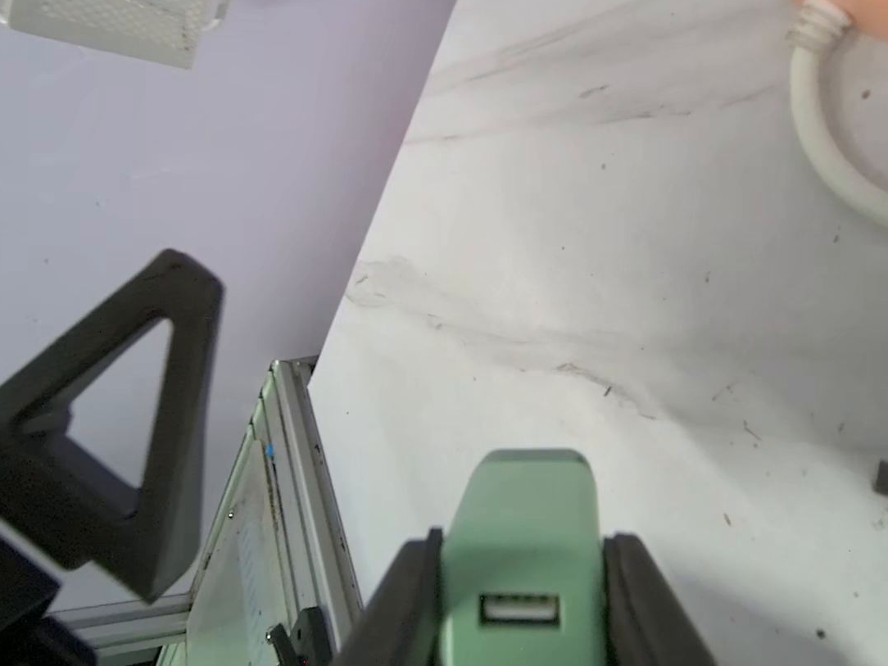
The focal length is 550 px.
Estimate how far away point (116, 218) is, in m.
0.390
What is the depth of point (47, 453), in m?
0.140
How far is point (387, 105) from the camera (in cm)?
44.4
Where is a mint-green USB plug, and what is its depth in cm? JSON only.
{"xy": [527, 496], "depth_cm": 9.7}
